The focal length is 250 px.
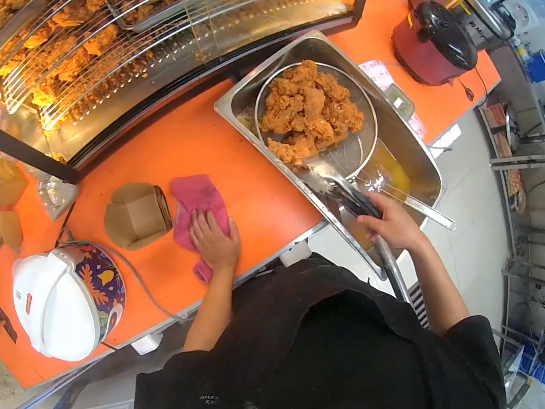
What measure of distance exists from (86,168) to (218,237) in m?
0.352

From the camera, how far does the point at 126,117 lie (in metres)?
0.420

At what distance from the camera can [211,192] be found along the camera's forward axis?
0.576 metres

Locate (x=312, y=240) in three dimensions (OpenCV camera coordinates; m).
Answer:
(0.240, 0.211, 1.451)

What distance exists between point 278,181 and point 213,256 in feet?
0.821

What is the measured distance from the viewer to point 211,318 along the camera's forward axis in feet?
1.346

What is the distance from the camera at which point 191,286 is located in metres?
0.584

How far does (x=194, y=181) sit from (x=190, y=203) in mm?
54

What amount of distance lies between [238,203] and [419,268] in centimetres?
44.7

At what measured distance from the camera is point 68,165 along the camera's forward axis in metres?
0.400

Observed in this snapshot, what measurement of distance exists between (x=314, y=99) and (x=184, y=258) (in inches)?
18.88

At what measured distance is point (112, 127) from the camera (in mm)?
415

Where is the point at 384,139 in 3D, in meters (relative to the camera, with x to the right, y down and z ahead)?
(0.306, -0.177, 0.612)

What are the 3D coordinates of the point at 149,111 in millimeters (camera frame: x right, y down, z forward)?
(-245, -195, 440)

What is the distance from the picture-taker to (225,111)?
45.7cm

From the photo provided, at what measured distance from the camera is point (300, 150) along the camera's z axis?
1.719ft

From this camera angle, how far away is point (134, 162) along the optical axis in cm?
59.8
